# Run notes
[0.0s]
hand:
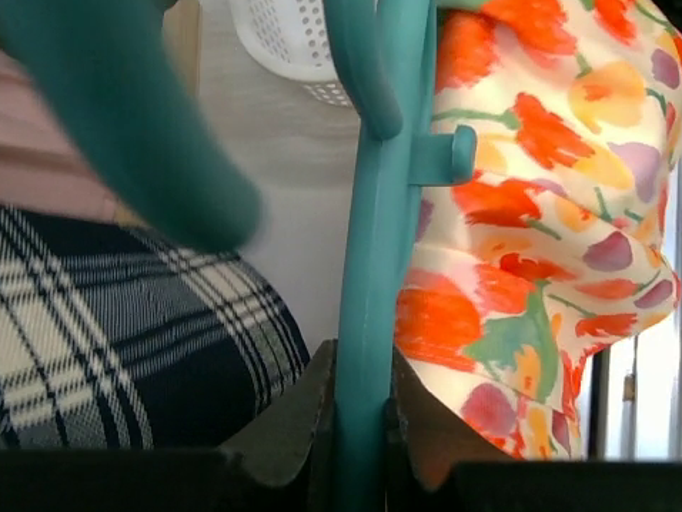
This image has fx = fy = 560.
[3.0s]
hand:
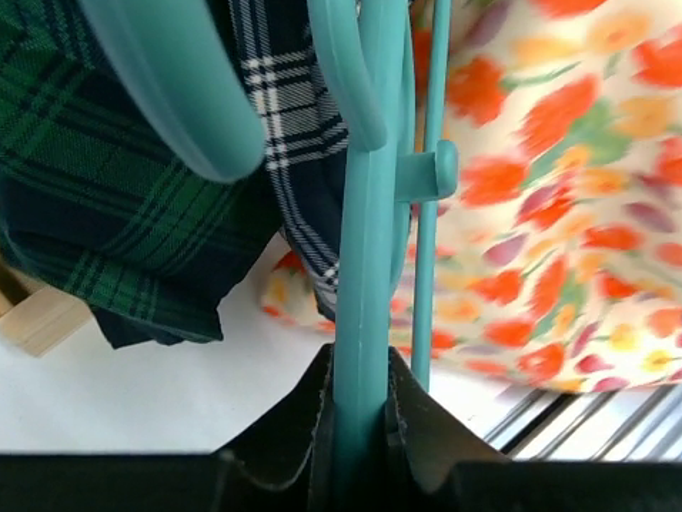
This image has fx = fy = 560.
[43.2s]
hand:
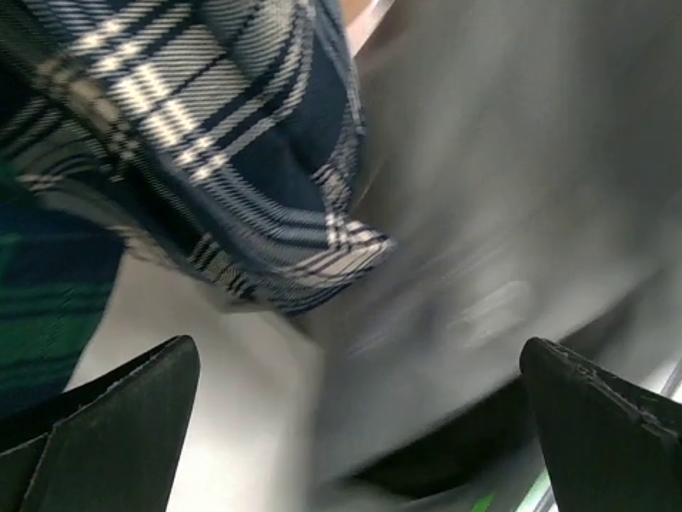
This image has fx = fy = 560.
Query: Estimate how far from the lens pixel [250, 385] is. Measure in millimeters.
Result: 366 mm
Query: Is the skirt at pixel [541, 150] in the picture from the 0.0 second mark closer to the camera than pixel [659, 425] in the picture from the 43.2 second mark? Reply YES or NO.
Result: NO
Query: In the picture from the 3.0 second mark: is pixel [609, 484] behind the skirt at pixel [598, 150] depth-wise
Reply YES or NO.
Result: NO
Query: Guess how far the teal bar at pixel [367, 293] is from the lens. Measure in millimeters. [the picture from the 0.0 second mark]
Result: 104 mm
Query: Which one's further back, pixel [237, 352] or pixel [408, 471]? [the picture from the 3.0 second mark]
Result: Pixel [237, 352]
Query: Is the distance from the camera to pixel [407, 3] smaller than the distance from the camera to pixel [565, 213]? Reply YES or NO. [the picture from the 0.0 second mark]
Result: YES
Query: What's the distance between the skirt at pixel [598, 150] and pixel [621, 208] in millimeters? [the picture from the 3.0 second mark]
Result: 52 mm
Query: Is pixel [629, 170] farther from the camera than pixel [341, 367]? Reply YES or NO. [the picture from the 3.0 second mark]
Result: YES
